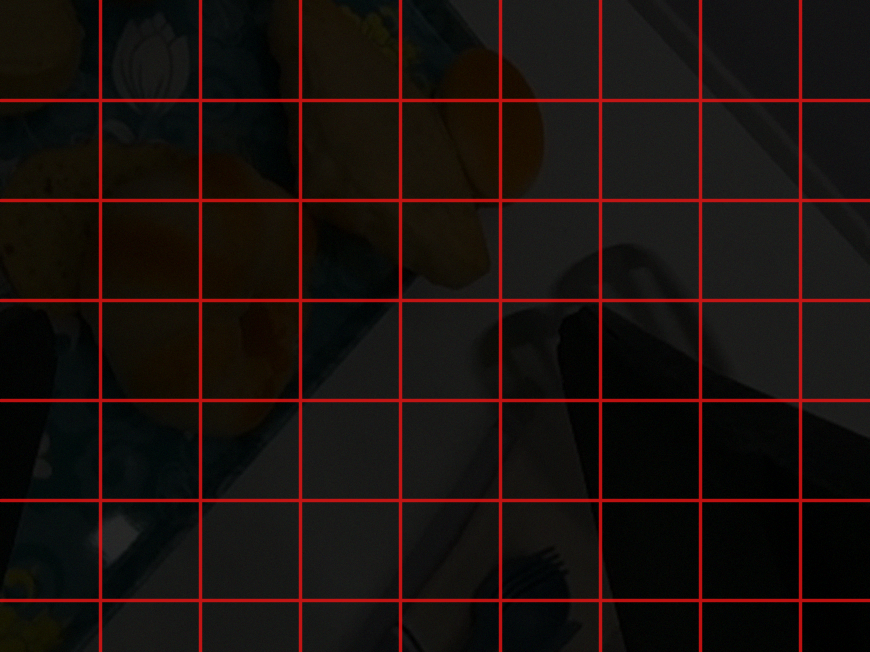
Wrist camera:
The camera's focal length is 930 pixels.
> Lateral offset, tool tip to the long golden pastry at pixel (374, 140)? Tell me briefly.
2.0 centimeters right.
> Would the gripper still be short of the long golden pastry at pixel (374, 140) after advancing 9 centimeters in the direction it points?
yes
